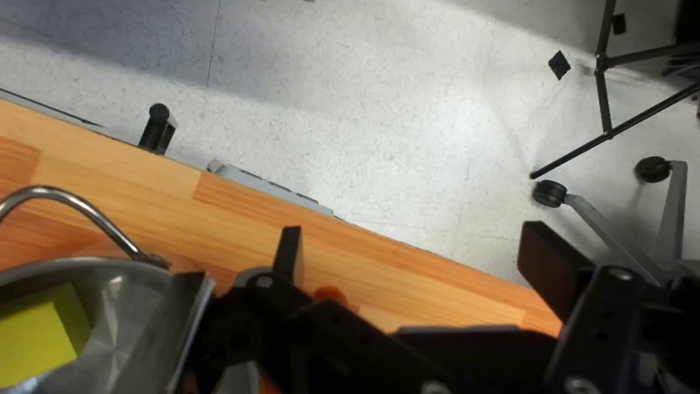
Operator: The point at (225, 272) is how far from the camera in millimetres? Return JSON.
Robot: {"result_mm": 224}
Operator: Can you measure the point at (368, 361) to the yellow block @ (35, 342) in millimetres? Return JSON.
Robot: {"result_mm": 166}
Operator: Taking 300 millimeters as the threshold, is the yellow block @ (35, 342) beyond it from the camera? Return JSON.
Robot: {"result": false}
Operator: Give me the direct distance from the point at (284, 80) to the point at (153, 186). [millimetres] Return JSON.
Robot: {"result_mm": 644}
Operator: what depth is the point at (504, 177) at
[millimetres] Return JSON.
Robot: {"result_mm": 1014}
